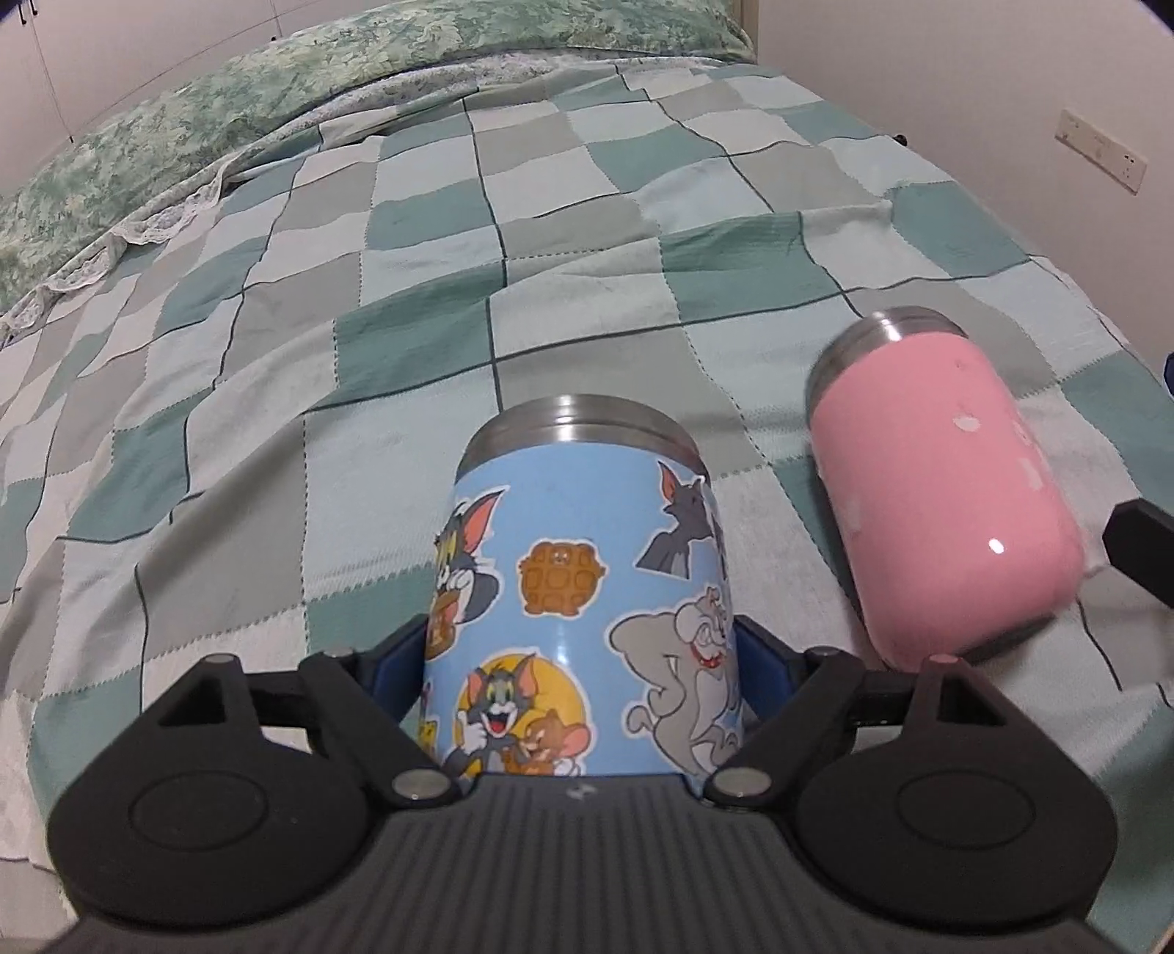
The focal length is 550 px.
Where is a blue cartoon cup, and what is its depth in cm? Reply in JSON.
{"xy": [580, 632], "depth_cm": 10.3}
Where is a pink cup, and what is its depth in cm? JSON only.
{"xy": [947, 500], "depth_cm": 13.2}
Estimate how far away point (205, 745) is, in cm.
5.6
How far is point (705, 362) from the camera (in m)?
0.260
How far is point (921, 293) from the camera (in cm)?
27.6
